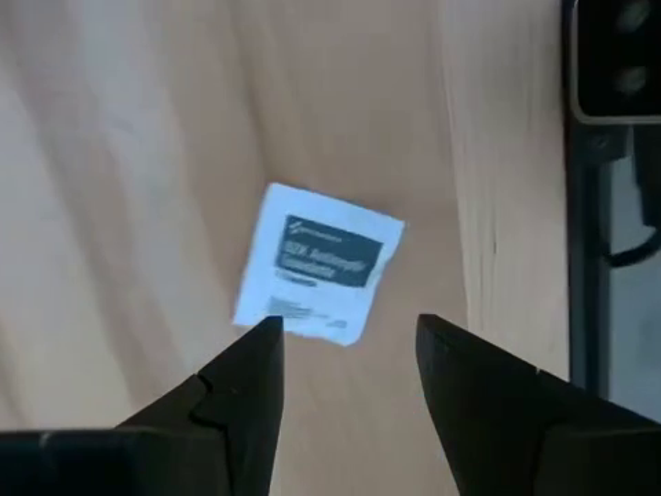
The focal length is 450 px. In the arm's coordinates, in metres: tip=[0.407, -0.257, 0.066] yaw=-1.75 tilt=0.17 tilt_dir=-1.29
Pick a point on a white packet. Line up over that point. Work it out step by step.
White packet: pixel (325, 241)
Where the gripper would land: (310, 260)
Gap right in the picture: about 0.006 m
Gap up in the picture: about 0.007 m
Picture right, in the arm's axes = (cos(yaw), sin(yaw)) = (cos(-1.75), sin(-1.75)) = (-0.178, -0.984)
Picture up, in the arm's axes = (-sin(yaw), cos(yaw)) = (0.984, -0.178)
Move = gap right * picture right + gap up * picture up = 0.006 * (-0.178, -0.984) + 0.007 * (0.984, -0.178) = (0.006, -0.007) m
New position = tip + move = (0.407, -0.257) + (0.006, -0.007) = (0.413, -0.264) m
Distance to move = sqrt(0.006^2 + (-0.007)^2) = 0.009 m
Lined up already (within 0.02 m)? 0.009 < 0.02, so yes
